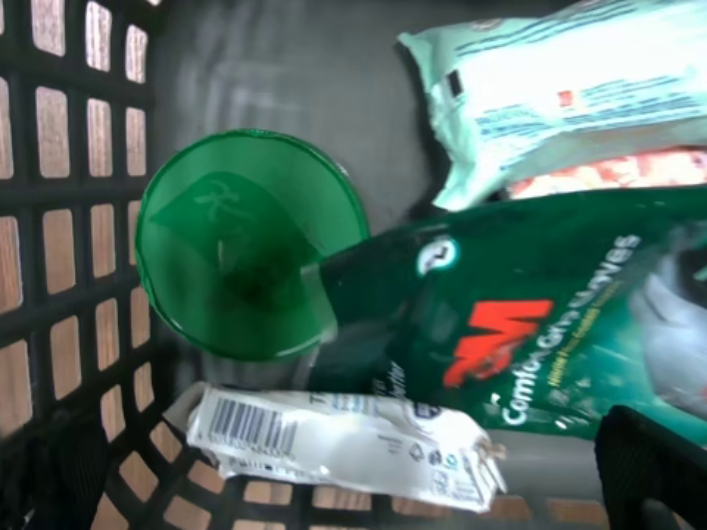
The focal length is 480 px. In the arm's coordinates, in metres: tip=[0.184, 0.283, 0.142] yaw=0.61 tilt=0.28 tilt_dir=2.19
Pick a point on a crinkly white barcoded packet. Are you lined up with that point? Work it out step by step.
Crinkly white barcoded packet: pixel (340, 439)
Spot straight below the gripper: (352, 339)
Offset right in the image ≈ -0.004 m
Offset up in the image ≈ -0.039 m
Image right, in the arm's axes = (cos(yaw), sin(yaw)) = (cos(0.61), sin(0.61)) = (0.820, 0.573)
Image up, in the arm's axes = (-sin(yaw), cos(yaw)) = (-0.573, 0.820)
Move = offset right · image right + offset up · image up = -0.004 · (0.820, 0.573) + (-0.039) · (-0.573, 0.820) = (0.019, -0.034) m
Target = tip + move = (0.184, 0.283) + (0.019, -0.034) = (0.203, 0.249) m
Length of the move = √(0.019² + (-0.034)²) = 0.039 m
Lined up (within 0.02 m)? 0.039 ≥ 0.02, so no
